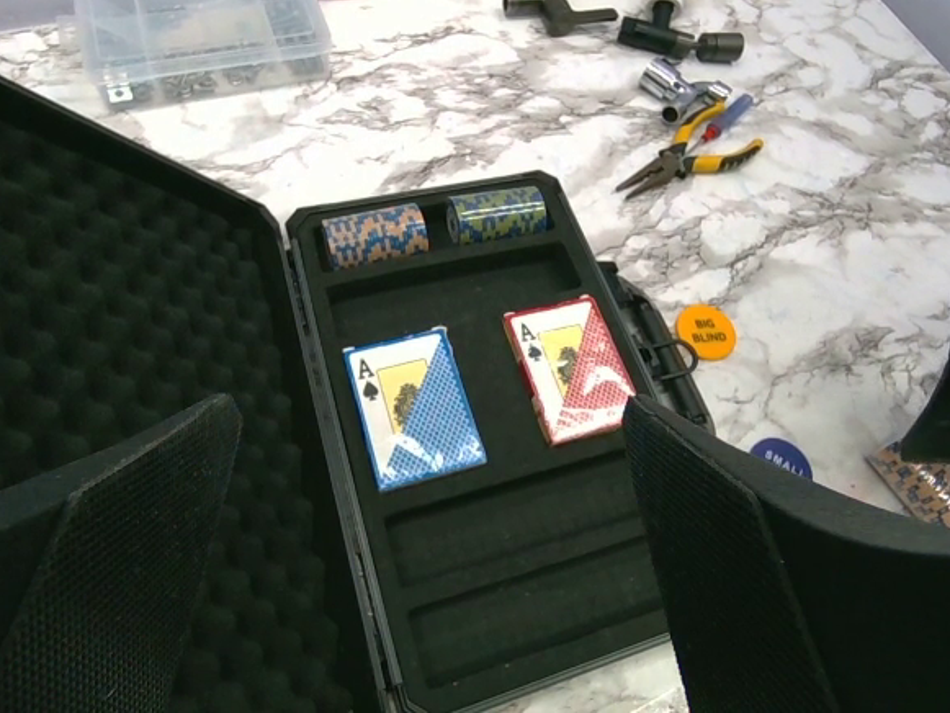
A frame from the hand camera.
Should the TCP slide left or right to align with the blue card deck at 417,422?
left
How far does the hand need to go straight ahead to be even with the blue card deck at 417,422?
roughly 121 millimeters
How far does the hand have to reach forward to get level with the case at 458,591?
roughly 33 millimeters
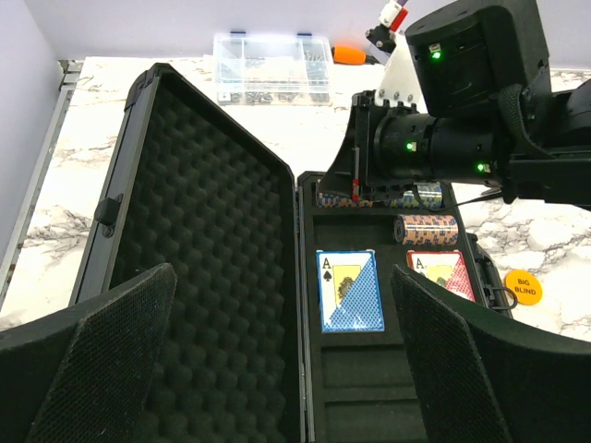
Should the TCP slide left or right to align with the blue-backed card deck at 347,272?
right
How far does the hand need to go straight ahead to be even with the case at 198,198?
roughly 158 millimeters
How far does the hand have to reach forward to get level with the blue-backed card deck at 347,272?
roughly 136 millimeters
